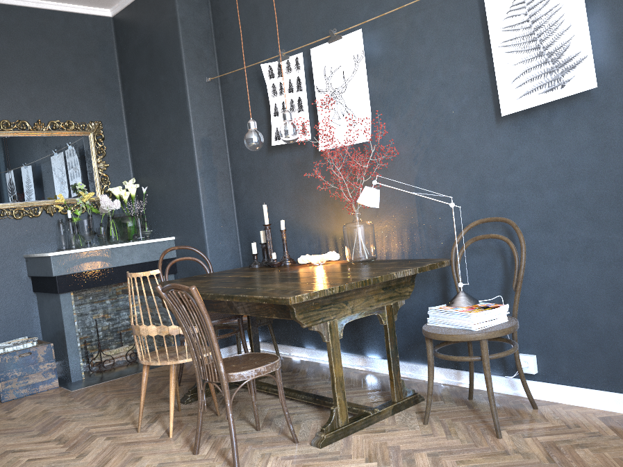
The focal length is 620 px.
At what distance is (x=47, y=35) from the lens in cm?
511

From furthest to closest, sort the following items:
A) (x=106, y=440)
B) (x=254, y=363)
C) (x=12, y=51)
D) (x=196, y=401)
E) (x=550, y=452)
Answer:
(x=12, y=51), (x=196, y=401), (x=106, y=440), (x=254, y=363), (x=550, y=452)

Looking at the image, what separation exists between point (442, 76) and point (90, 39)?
3420mm

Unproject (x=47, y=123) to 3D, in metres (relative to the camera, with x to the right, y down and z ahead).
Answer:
(-2.15, -0.90, 5.08)

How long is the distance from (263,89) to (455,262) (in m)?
2.10

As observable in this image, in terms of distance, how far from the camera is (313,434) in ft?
9.59

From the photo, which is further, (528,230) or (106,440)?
(106,440)

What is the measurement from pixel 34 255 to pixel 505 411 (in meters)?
3.57

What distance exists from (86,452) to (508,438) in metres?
2.01

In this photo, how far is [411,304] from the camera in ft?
11.9

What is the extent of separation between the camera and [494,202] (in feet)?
10.2

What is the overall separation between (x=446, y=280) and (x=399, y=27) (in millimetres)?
1446

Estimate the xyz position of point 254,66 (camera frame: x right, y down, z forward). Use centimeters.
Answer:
(-41, -121, 450)

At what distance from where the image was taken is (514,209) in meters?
3.04

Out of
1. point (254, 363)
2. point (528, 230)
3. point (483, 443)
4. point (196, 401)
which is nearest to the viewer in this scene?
point (483, 443)

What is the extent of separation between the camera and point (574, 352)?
2.89 meters

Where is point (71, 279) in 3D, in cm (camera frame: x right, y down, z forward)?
(-176, 34, 456)

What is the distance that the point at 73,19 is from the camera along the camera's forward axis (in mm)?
5256

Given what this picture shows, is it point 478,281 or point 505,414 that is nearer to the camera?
point 505,414

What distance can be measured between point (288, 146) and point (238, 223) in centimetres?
89

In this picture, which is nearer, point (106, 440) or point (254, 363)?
point (254, 363)

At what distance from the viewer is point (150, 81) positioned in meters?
5.09

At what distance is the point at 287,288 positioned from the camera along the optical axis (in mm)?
2758
